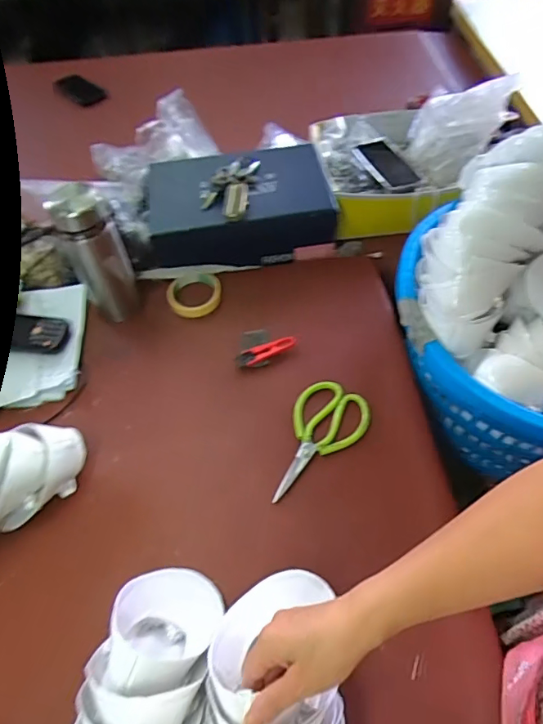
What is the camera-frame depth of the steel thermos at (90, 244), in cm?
78.5
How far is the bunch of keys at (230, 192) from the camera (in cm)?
87.7
